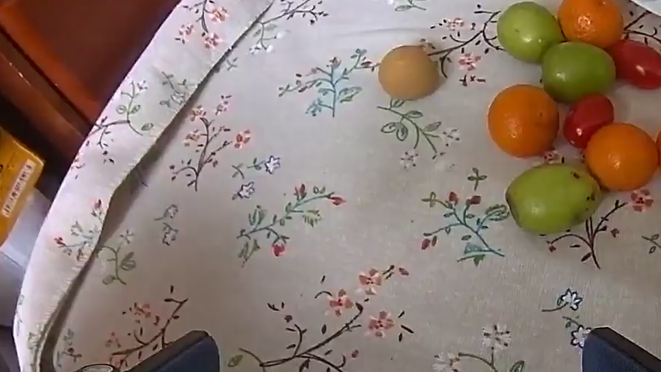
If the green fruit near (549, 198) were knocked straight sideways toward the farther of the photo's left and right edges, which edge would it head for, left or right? Left.
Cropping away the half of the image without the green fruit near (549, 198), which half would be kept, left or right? Right.
